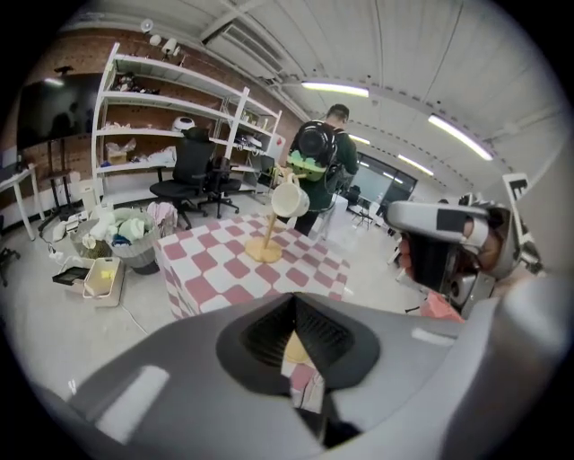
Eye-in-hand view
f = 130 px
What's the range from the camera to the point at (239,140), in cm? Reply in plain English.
In this image, the depth of the point at (239,140) is roughly 214 cm.
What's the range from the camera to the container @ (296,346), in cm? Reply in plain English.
In this image, the depth of the container @ (296,346) is roughly 27 cm.
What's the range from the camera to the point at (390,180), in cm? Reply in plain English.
In this image, the depth of the point at (390,180) is roughly 457 cm.
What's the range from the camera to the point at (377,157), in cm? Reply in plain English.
In this image, the depth of the point at (377,157) is roughly 454 cm.
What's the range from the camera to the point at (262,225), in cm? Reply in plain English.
In this image, the depth of the point at (262,225) is roughly 73 cm.
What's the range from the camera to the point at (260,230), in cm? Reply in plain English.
In this image, the depth of the point at (260,230) is roughly 68 cm.
